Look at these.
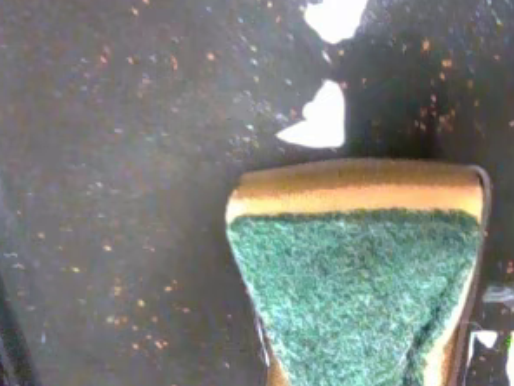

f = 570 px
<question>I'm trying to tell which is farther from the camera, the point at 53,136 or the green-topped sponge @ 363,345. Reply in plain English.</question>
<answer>As for the point at 53,136 and the green-topped sponge @ 363,345, the farther away is the point at 53,136.</answer>
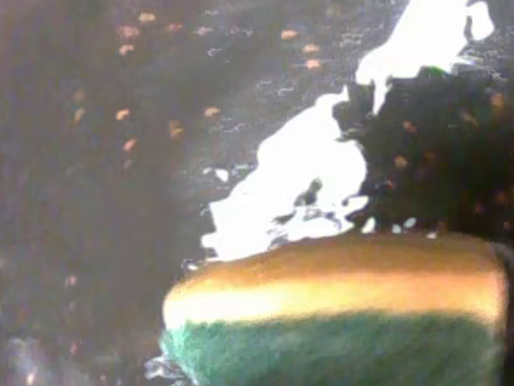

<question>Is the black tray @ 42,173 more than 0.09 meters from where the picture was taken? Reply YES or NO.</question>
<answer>YES</answer>
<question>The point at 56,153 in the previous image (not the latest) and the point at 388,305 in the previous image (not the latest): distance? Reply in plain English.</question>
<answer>Going straight from the point at 56,153 in the previous image (not the latest) to the point at 388,305 in the previous image (not the latest) covers 0.093 meters.</answer>
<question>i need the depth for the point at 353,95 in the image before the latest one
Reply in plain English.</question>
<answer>Along the camera's viewing axis, the point at 353,95 in the image before the latest one is 0.132 meters out.</answer>
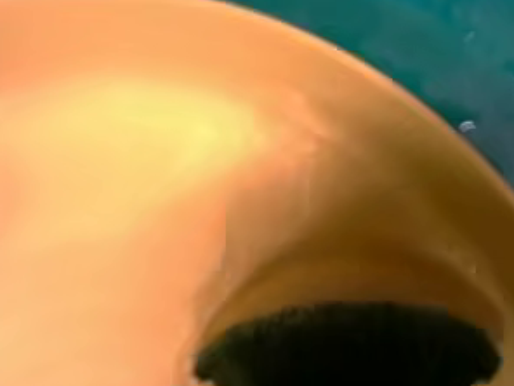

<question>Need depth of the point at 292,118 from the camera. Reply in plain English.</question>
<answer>The camera sees the point at 292,118 at a depth of 0.105 meters.</answer>
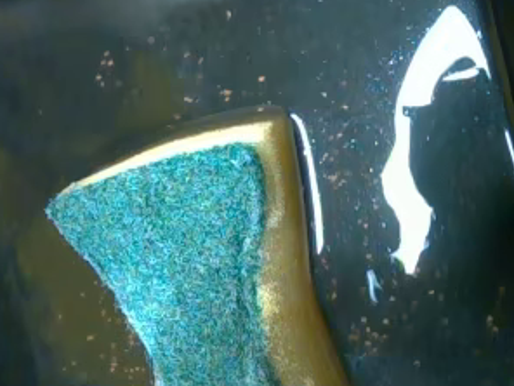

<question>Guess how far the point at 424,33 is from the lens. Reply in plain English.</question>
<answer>From the lens, the point at 424,33 is about 0.129 meters away.</answer>
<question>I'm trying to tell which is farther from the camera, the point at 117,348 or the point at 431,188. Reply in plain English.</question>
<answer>Between the point at 117,348 and the point at 431,188, the more distant from the lens is the point at 117,348.</answer>
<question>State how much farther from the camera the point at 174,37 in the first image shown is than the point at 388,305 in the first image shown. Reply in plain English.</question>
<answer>The point at 174,37 in the first image shown is farther from the camera than the point at 388,305 in the first image shown by 0.031 meters.</answer>
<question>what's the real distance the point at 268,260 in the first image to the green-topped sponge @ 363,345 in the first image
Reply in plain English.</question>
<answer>The segment joining the point at 268,260 in the first image and the green-topped sponge @ 363,345 in the first image has a length of 0.026 meters.</answer>
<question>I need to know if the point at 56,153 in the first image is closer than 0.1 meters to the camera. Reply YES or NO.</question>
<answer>NO</answer>
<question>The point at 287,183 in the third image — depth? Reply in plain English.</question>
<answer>The point at 287,183 in the third image has a depth from the camera of 0.105 meters.</answer>
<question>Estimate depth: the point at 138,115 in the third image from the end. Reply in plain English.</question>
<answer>Relative to the camera, the point at 138,115 in the third image from the end sits at a depth of 0.108 meters.</answer>
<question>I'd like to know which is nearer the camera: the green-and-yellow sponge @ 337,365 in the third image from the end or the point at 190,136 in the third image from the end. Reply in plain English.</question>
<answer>Between the green-and-yellow sponge @ 337,365 in the third image from the end and the point at 190,136 in the third image from the end, the one that comes first in depth is the green-and-yellow sponge @ 337,365 in the third image from the end.</answer>
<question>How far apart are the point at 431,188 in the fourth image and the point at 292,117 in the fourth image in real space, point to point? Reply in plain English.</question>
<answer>The distance from the point at 431,188 in the fourth image to the point at 292,117 in the fourth image is 0.039 meters.</answer>
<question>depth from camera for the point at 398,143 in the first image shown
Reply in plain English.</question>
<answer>The camera is separated from the point at 398,143 in the first image shown by 0.132 meters.</answer>
